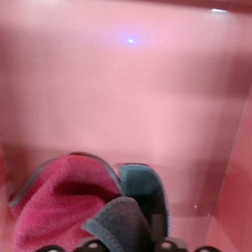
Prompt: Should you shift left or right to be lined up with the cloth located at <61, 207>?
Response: left

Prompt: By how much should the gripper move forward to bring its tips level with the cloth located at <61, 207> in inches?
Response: around 1.0 inches

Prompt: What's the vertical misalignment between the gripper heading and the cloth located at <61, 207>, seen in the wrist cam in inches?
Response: up by 0.2 inches

